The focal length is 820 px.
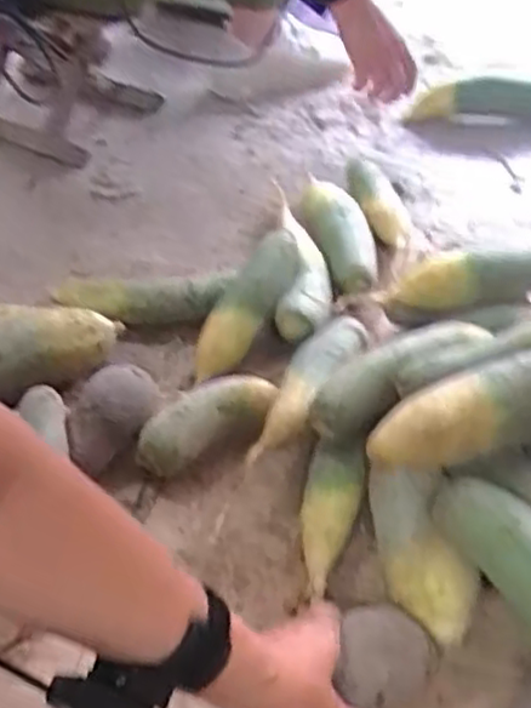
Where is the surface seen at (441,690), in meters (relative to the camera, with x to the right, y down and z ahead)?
(0.137, 0.261, 0.623)

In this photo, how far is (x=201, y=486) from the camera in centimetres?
74.6

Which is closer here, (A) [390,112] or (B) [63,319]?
(B) [63,319]

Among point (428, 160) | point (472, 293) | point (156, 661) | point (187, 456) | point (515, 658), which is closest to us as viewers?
point (156, 661)

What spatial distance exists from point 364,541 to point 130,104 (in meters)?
0.814

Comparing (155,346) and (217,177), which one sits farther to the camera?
(217,177)

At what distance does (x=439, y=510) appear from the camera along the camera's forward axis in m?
0.592

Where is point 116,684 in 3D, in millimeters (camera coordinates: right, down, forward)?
(-78, 173, 422)

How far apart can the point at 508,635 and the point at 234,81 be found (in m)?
0.869

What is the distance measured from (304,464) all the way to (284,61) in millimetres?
798

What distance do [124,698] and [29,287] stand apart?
0.649 m

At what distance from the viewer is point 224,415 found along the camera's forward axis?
747mm

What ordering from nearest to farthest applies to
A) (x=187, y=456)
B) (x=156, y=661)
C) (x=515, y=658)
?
(x=156, y=661) → (x=515, y=658) → (x=187, y=456)

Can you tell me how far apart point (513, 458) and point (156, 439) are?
0.317 metres

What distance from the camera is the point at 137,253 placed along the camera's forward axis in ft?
3.370

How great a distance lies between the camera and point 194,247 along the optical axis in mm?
1021

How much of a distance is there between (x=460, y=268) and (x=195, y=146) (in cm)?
48.6

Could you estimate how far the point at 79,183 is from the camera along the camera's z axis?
3.596 feet

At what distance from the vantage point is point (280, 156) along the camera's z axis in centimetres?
111.3

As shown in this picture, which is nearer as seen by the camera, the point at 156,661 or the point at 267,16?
the point at 156,661

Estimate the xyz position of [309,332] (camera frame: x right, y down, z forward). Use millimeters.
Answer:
(44, -21, 822)

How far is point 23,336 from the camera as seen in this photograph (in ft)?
2.652

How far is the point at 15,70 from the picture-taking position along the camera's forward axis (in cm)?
120.0
